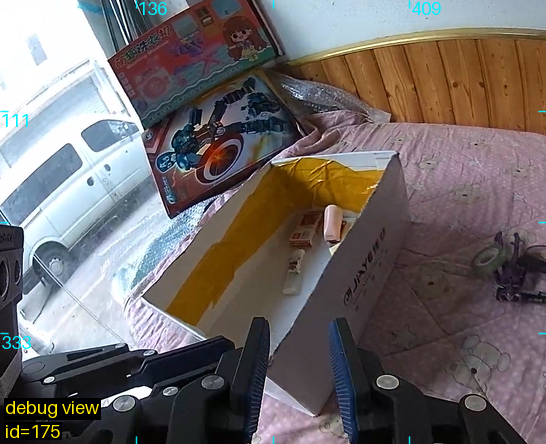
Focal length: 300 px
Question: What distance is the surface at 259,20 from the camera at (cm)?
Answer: Roughly 76.8 cm.

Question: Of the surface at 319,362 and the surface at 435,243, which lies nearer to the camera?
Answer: The surface at 319,362 is the nearer one.

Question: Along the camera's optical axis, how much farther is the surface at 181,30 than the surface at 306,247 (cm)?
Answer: Around 28.1 cm, I think.

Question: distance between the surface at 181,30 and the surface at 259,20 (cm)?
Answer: I get 23.7 cm.

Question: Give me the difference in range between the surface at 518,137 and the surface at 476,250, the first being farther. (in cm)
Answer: Roughly 12.4 cm farther from the camera.

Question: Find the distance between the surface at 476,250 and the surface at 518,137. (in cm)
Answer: That's roughly 34.5 cm.

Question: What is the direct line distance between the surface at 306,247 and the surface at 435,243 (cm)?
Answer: I'd say 19.3 cm.

